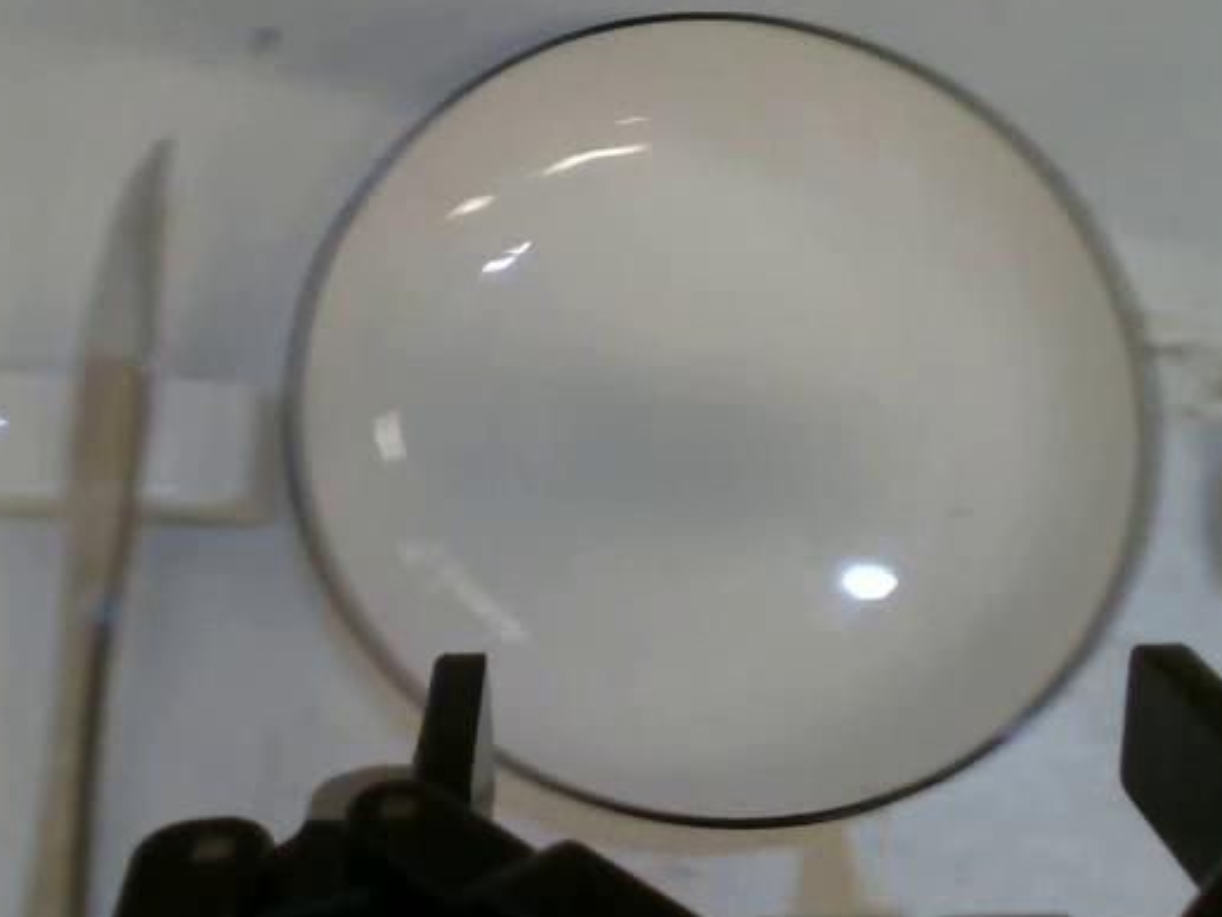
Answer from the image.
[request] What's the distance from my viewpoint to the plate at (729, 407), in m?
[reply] about 0.338m
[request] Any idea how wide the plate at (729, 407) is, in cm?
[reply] about 18.9cm
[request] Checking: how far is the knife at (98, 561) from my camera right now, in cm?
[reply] about 34.0cm
